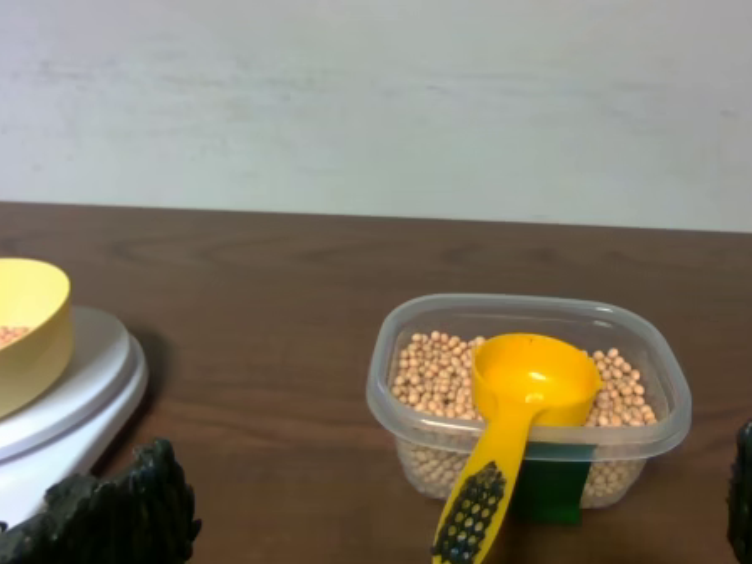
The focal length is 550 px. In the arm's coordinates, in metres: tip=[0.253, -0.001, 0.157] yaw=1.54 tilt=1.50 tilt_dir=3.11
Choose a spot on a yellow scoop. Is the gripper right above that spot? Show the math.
Yellow scoop: at (536, 375)
Spot straight below the gripper: below the image
Gap right in the image ≈ 0.048 m
Gap up in the image ≈ 0.168 m
Image right, in the arm's axes = (cos(yaw), sin(yaw)) = (cos(1.54), sin(1.54)) = (0.031, 1.000)
Image up, in the arm's axes = (-sin(yaw), cos(yaw)) = (-1.000, 0.031)
Move = gap right * image right + gap up * image up = 0.048 * (0.031, 1.000) + 0.168 * (-1.000, 0.031) = (-0.167, 0.053) m
New position = tip + move = (0.253, -0.001) + (-0.167, 0.053) = (0.086, 0.052) m
Distance to move = sqrt((-0.167)^2 + 0.053^2) = 0.175 m
Lined up (within 0.02 m)? 0.175 >= 0.02, so no
